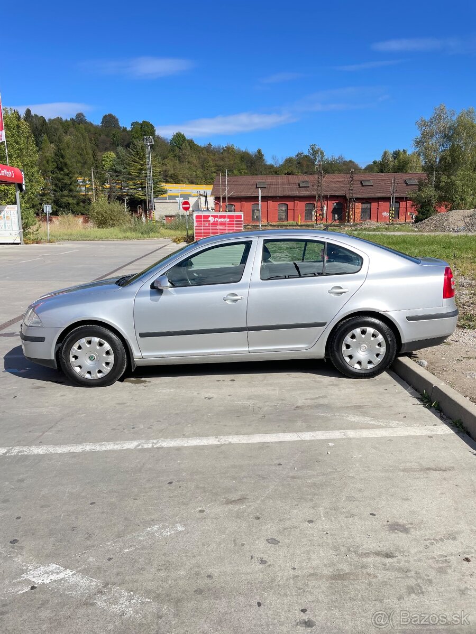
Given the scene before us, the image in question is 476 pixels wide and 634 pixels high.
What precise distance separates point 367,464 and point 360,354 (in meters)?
1.99

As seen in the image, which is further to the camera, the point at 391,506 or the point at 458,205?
the point at 458,205

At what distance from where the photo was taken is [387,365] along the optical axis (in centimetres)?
567

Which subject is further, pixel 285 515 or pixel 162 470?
pixel 162 470

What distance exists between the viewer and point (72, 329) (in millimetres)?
5676

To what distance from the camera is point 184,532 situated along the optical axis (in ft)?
10.0

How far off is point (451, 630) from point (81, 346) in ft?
14.3

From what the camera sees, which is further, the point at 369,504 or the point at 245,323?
the point at 245,323

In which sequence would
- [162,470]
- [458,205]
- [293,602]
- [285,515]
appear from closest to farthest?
[293,602], [285,515], [162,470], [458,205]

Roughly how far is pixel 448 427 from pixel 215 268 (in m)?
2.86

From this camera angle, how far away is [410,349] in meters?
5.71

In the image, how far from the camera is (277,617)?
7.89 ft

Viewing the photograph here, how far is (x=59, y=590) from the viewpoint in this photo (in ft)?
8.55

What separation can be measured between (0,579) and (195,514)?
1.11 metres

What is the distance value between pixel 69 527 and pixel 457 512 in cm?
233

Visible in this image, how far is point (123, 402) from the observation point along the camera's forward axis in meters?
5.30

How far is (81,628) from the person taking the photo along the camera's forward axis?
2361 millimetres

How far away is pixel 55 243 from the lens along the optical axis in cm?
3600

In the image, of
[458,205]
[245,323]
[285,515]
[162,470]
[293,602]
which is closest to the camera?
[293,602]

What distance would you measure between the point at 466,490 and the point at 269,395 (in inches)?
88.8

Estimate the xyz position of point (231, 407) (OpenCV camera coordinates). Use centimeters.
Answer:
(-6, 87, 504)

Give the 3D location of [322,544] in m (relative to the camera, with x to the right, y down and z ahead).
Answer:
(0.47, 1.26, 2.93)

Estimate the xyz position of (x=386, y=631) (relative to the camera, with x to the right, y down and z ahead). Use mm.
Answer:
(654, 1386, 2328)
